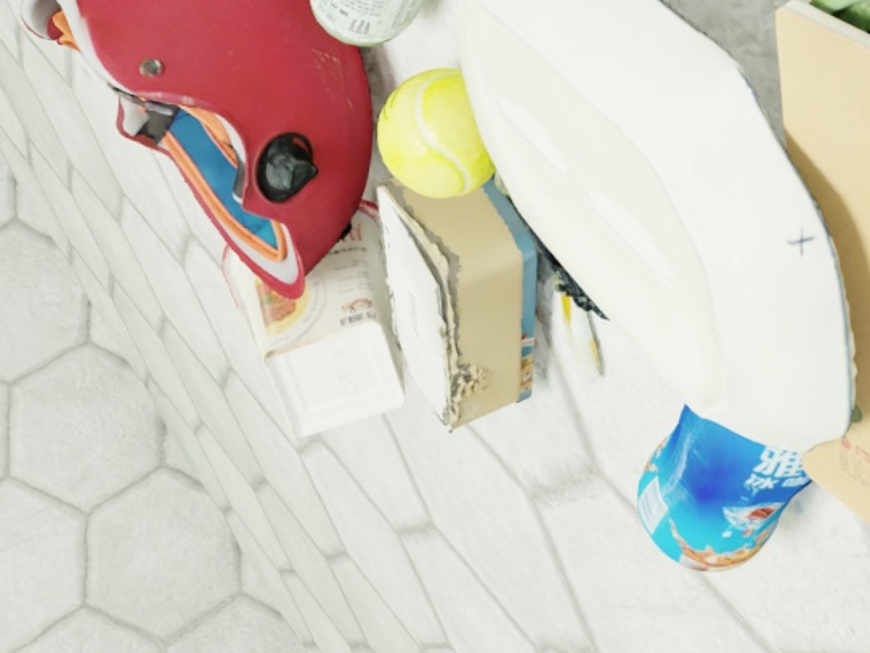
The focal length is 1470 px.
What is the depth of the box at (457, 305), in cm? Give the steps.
Opposite edges: (427, 197), (456, 429)
True size: about 13.2 cm
Size in pixels = sqrt((456 - 427)^2 + (429 - 197)^2) = 234 px
Depth = focal length * true size / size in pixels = 1470 * 13.2 / 234 = 82.9 cm
